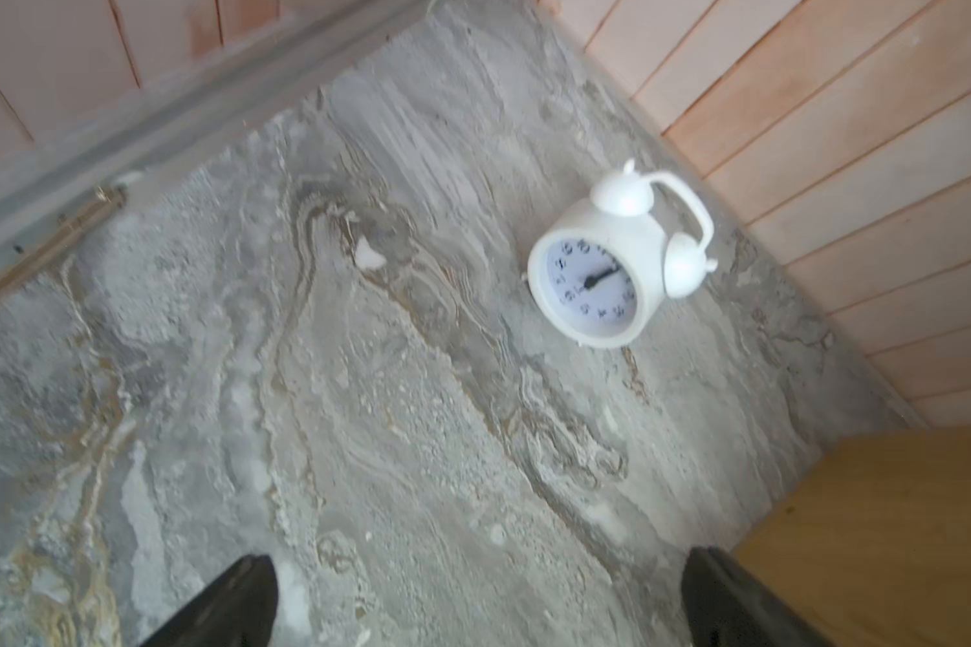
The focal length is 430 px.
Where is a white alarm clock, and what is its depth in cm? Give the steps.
Pixel: (605, 269)
Edges: (575, 204), (661, 302)
Apparent span = sqrt((661 - 575)**2 + (302 - 204)**2) = 130 px
Physical span ~ 7.5 cm
Depth = focal length * physical span / apparent span = 430 * 7.5 / 130 = 24.8 cm
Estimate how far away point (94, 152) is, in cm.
25.6
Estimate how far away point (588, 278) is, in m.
0.28
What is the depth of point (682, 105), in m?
0.43
